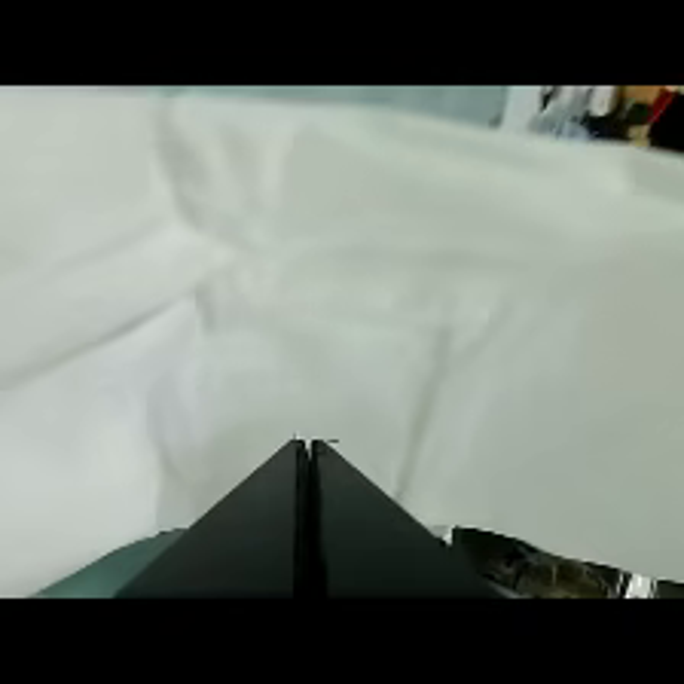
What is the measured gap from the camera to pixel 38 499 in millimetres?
235

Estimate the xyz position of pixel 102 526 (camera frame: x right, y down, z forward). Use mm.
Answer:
(-76, 61, 258)

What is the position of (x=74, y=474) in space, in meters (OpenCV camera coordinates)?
(-0.082, 0.041, 0.245)

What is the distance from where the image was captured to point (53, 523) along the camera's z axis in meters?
0.240

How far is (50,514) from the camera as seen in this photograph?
239mm

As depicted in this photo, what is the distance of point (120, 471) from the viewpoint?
260mm

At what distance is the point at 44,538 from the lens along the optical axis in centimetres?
23.9

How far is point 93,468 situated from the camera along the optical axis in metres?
0.250

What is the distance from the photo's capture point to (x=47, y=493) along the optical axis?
0.237m

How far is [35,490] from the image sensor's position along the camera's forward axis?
23.4 cm

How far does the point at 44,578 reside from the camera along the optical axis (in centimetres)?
24.1

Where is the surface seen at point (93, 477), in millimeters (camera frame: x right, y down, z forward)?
(-77, 43, 251)

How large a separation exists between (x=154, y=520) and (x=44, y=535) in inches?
1.94
